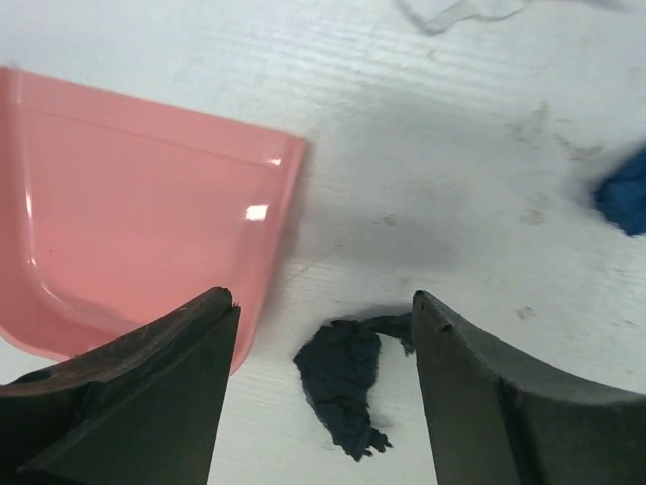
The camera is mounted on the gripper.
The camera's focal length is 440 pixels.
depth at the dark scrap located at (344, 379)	21.3 cm
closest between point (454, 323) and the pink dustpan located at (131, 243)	point (454, 323)
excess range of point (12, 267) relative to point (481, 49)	5.2 cm
